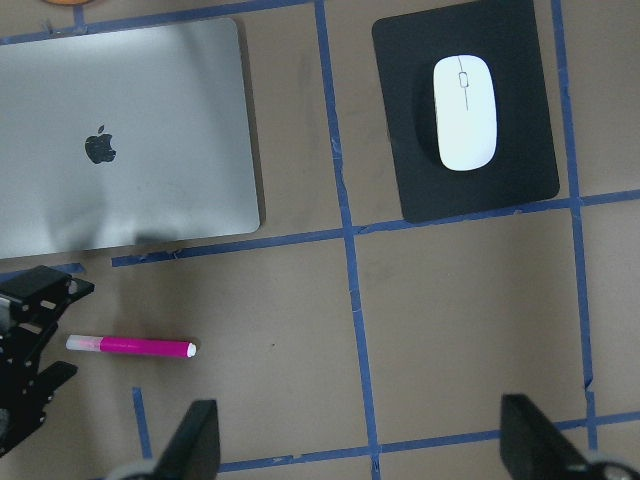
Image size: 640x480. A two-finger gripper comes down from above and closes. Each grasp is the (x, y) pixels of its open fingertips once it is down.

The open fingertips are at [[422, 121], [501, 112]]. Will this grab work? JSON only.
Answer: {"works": true}

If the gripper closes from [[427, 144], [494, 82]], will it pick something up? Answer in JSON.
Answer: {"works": true}

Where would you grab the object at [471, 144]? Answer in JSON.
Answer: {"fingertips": [[422, 119], [500, 111]]}

